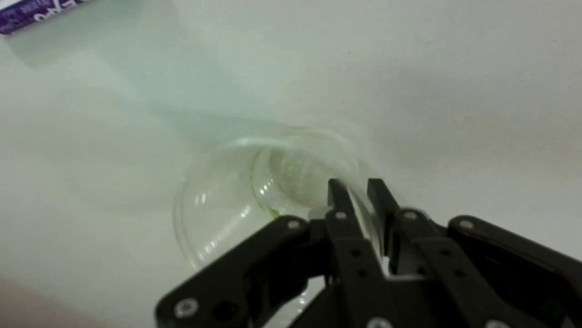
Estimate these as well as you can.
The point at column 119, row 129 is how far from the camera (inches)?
9.5 inches or so.
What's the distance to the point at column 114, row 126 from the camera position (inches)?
About 9.5 inches.
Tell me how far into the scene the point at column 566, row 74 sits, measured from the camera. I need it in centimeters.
Its depth is about 17.8 centimeters.
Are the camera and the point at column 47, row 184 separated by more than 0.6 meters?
No.
